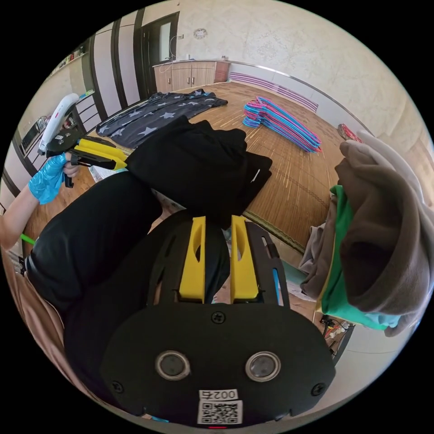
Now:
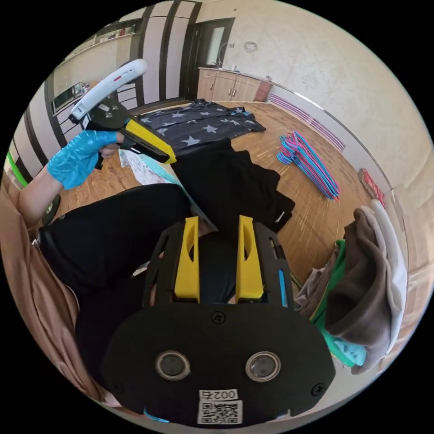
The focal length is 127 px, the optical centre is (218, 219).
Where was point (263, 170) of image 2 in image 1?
[225, 133]
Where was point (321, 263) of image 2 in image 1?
[319, 219]
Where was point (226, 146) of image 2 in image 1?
[181, 123]
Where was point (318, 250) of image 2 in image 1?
[312, 206]
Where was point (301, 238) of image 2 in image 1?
[289, 196]
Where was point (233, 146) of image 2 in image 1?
[191, 121]
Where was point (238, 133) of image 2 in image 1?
[198, 111]
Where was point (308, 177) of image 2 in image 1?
[283, 136]
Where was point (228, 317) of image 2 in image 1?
on the gripper
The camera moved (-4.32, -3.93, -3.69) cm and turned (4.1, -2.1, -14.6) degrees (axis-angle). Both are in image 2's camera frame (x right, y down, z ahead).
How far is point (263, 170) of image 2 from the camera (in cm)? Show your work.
Same point in image 1: (225, 133)
Lens distortion: too large to triangulate
Depth ≈ 29.6 cm
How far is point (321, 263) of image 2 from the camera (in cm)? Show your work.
Same point in image 1: (319, 219)
Lens distortion: too large to triangulate
Depth ≈ 26.4 cm
